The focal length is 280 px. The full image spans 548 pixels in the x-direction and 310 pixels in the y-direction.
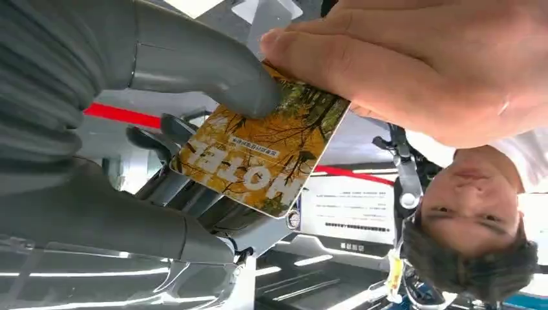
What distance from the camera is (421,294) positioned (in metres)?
1.674

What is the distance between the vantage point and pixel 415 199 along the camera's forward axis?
4.967ft

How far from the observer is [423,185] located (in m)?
1.546
